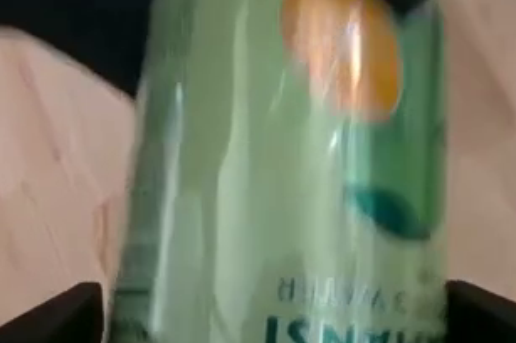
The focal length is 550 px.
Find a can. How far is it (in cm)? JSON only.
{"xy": [269, 237], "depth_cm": 8.4}
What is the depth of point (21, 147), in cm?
28.2
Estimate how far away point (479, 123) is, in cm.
19.7
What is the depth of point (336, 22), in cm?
9.1
